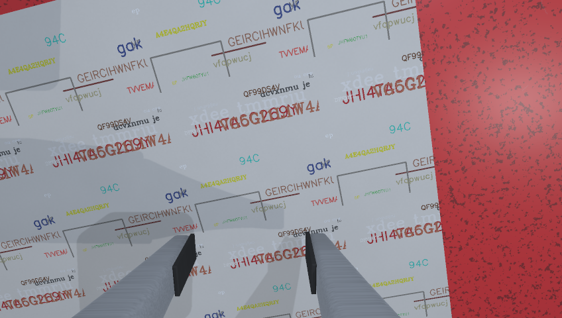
1. What's the depth of the surface at column 374, row 16 in this frame?
A. 66 mm B. 119 mm
B.
2. What's the depth of the surface at column 41, row 214 in this frame?
A. 288 mm B. 71 mm C. 143 mm
C.
3. What's the depth of the surface at column 283, row 76 in this frame?
A. 249 mm B. 125 mm
B.
4. what's the in-plane offset to the surface at column 374, row 16 from the tool tip's line
A. right by 45 mm, up by 80 mm B. left by 45 mm, up by 80 mm C. left by 45 mm, down by 80 mm D. right by 45 mm, down by 80 mm
A.
